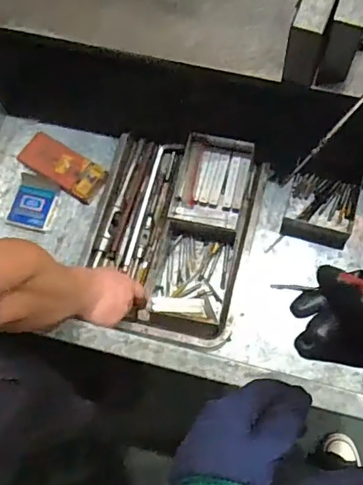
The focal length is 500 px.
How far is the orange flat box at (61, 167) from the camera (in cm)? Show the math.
Opposite edges: (27, 143), (99, 189)
Real size ≈ 14.4 cm
Apparent size = √((99 − 27)² + (189 − 143)²) = 85 px
Distance from the camera = focal length × real size ÷ apparent size = 500 × 14.4 ÷ 85 = 84.7 cm
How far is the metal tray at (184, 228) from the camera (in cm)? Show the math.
Opposite edges: (192, 132), (150, 337)
Real size ≈ 33.1 cm
Apparent size = √((192 − 150)² + (337 − 132)²) = 209 px
Distance from the camera = focal length × real size ÷ apparent size = 500 × 33.1 ÷ 209 = 79.2 cm
